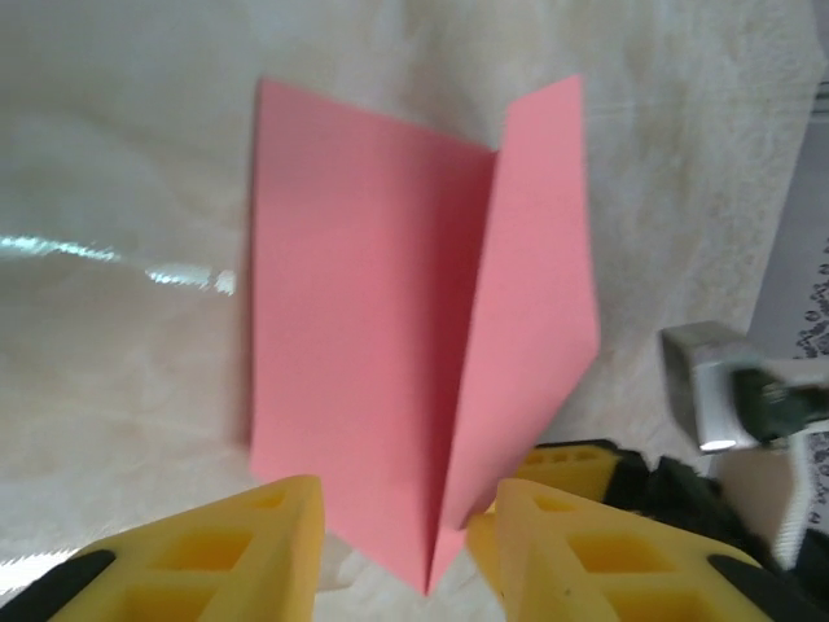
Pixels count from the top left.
Please estimate the fingertips' distance from the pink-red paper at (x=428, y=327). Give it in cm. Roughly is fine. Answer: 10 cm
